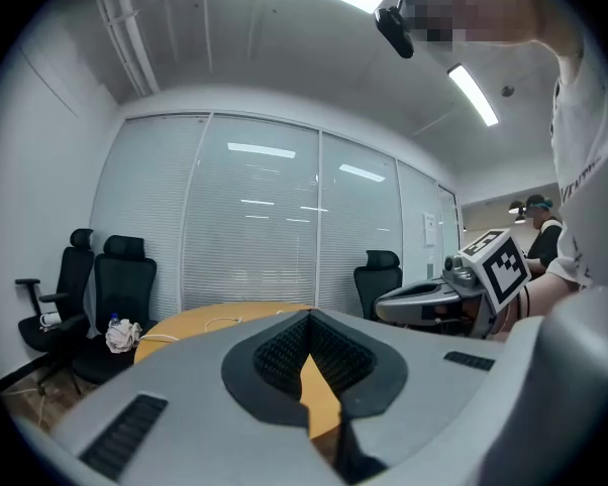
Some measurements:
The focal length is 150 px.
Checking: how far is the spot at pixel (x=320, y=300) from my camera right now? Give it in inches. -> 48.8 inches
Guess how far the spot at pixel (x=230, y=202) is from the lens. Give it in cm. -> 108.7 centimetres
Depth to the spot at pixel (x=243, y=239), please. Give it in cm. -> 110.8 centimetres
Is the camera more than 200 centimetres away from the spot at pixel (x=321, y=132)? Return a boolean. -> False
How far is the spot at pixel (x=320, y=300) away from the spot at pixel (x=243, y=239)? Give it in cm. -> 79.7 centimetres
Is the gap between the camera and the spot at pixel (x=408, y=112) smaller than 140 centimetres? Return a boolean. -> False
